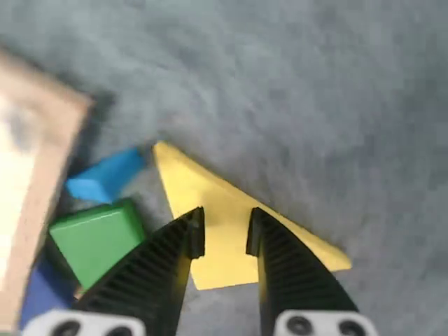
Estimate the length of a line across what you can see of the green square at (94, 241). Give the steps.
Actual span ≈ 3.5 cm
Opposite edges: (66, 258), (140, 215)
Apparent span = sqrt((140 - 66)^2 + (258 - 215)^2) = 86 px
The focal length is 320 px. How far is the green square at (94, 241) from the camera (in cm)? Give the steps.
Distance = focal length * actual span / apparent span = 320 * 3.5 / 86 = 13.0 cm
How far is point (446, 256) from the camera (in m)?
0.15
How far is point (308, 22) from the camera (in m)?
0.11
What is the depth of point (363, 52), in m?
0.11
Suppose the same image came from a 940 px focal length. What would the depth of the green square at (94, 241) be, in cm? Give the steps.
Distance = focal length * actual span / apparent span = 940 * 3.5 / 86 = 38.3 cm
